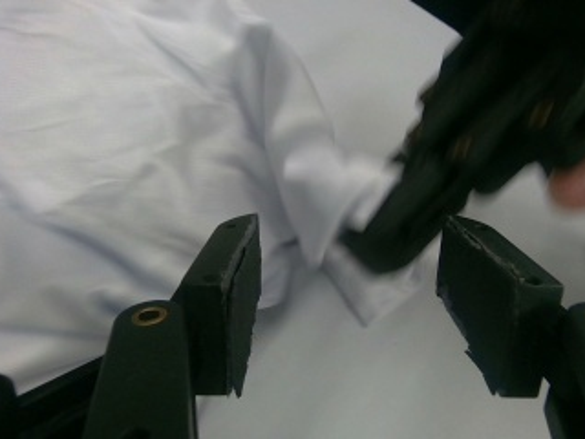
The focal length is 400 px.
Depth of the spot at pixel [205, 128] from the viewer? Answer in a sentence.
The camera is separated from the spot at pixel [205, 128] by 0.247 m.
What's the distance between the spot at pixel [523, 44] and the spot at pixel [430, 227]? Reply in plain English.
Straight-line distance, the spot at pixel [523, 44] to the spot at pixel [430, 227]: 0.071 m.
Could you estimate how far the spot at pixel [70, 348] is from the camera? Answer in a sentence.
The spot at pixel [70, 348] has a depth from the camera of 0.157 m.
Would the spot at pixel [421, 194] be more than 0.28 m from the camera in this shot? Yes or no?
no
